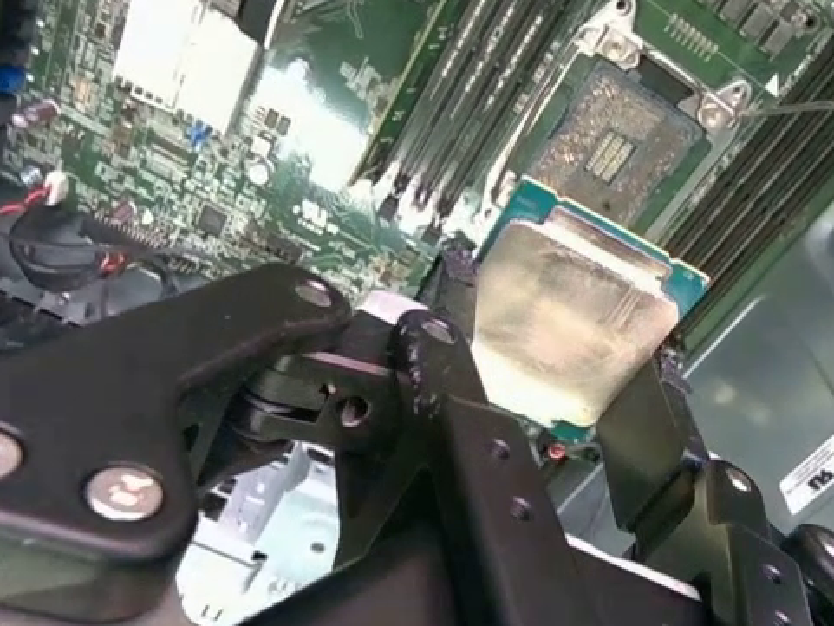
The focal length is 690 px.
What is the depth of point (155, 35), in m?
0.248
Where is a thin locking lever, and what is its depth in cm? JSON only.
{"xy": [824, 104], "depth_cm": 26.3}
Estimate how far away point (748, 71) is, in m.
0.260
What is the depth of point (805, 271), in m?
0.288
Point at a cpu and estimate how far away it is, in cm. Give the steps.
Position in the image: (573, 325)
Endpoints: (478, 272), (646, 362)
Size in pixels = sqrt((646 - 478)^2 + (362 - 272)^2) = 191 px
Physical size ≈ 4.2 cm
Distance = focal length * physical size / size in pixels = 690 * 4.2 / 191 = 15.2 cm
